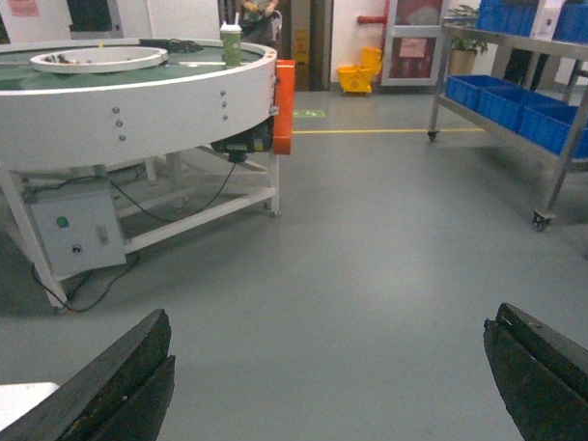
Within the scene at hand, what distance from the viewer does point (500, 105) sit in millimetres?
2417

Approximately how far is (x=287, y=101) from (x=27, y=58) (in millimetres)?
1387

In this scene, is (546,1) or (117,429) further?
(546,1)

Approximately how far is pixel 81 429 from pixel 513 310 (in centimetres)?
10.3

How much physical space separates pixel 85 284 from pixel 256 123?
40.42 inches

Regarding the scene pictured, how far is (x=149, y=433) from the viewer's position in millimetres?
89

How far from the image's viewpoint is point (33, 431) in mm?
66

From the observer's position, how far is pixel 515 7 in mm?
2404

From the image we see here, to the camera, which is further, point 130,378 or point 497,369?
point 497,369

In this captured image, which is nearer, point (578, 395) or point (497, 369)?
point (578, 395)

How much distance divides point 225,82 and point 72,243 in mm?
813

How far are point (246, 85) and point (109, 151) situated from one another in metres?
0.577

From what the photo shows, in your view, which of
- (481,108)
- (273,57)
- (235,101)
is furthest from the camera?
(481,108)

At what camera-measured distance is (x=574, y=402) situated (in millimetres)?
70

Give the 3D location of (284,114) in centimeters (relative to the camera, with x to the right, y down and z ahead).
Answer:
(-4.5, -49.3, 181.9)

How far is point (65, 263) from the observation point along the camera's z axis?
1.453 m

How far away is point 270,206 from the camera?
2294mm

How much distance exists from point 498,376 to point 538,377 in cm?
3.5

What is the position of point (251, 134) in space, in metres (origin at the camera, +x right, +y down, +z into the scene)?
(-0.198, -0.401, 1.833)

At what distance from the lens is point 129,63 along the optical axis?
1.697 metres

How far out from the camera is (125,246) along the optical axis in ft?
5.242

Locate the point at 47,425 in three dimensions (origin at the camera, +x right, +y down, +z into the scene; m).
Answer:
(-0.042, 0.035, 0.066)

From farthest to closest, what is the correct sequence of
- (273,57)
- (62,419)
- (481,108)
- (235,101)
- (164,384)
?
(481,108) → (273,57) → (235,101) → (164,384) → (62,419)
